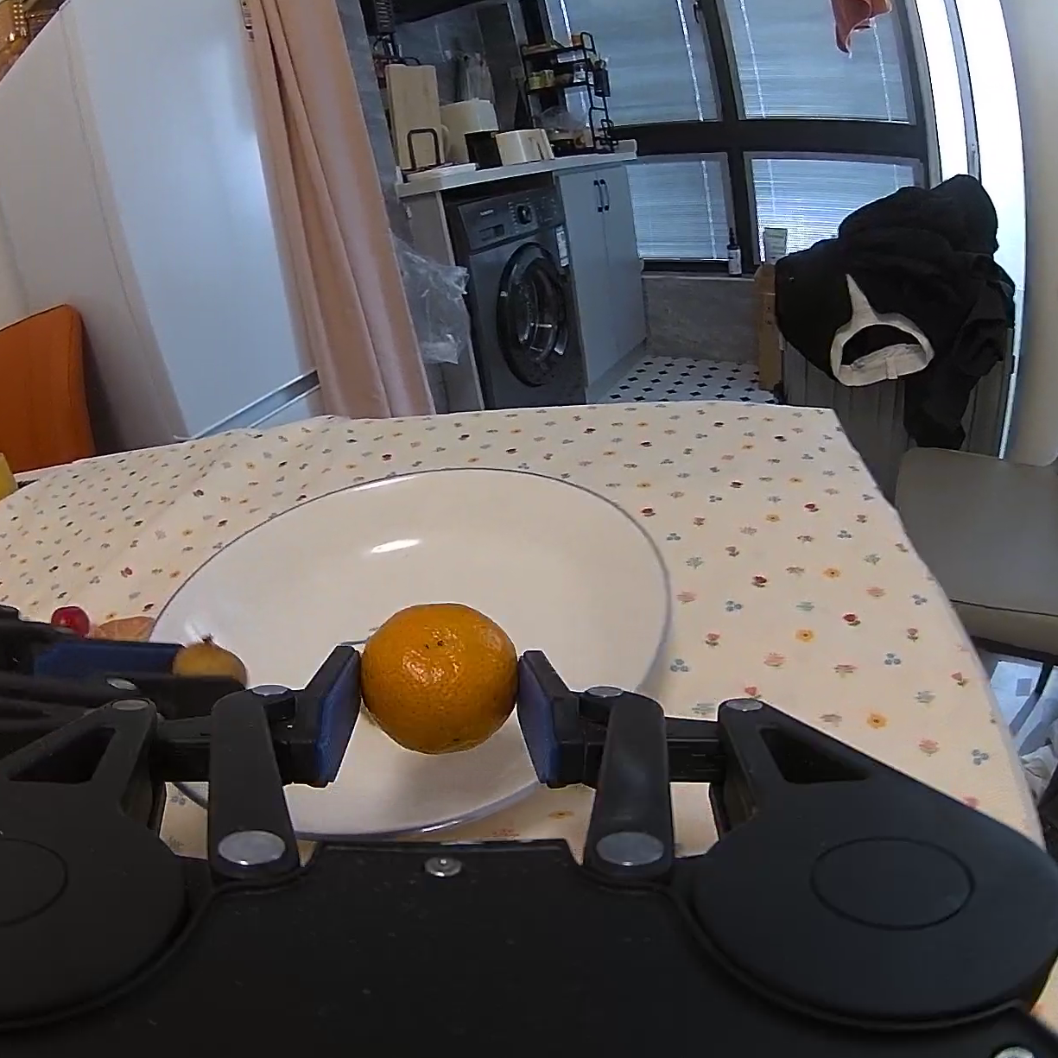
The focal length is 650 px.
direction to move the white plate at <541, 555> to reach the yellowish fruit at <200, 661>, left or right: left
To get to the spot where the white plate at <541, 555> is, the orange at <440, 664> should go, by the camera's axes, 0.044 m to the right, 0.011 m up and 0.152 m forward.
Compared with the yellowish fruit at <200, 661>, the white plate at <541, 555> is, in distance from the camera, farther.
